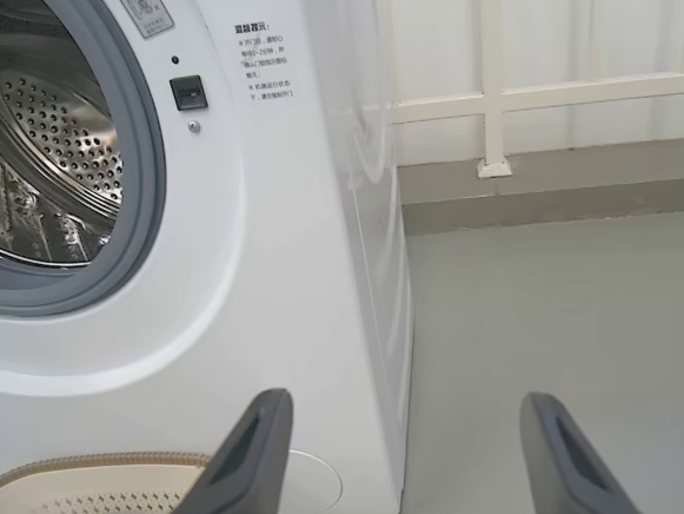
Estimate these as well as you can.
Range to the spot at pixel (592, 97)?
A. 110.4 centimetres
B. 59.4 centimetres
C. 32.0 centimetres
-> A
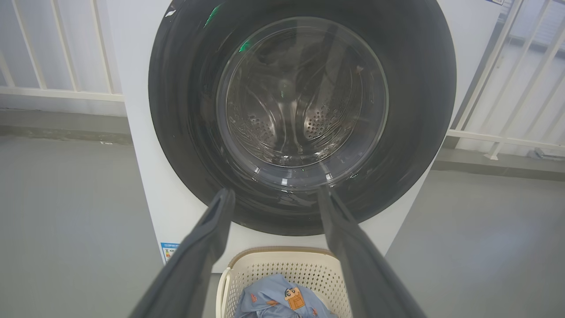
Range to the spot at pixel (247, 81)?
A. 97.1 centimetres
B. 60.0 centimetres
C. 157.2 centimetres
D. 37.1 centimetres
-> D
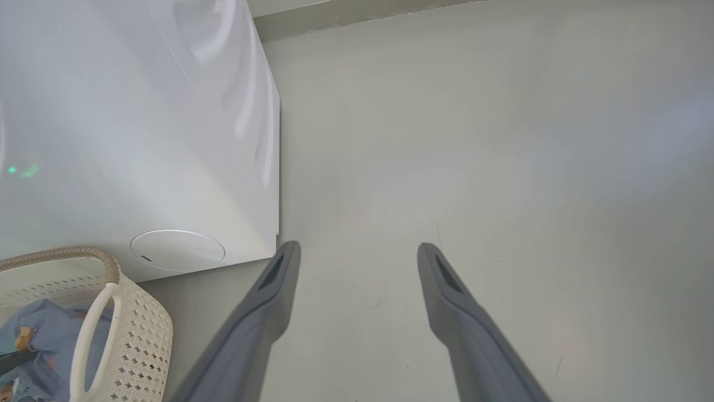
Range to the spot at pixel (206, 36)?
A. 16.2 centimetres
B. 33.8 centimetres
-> B
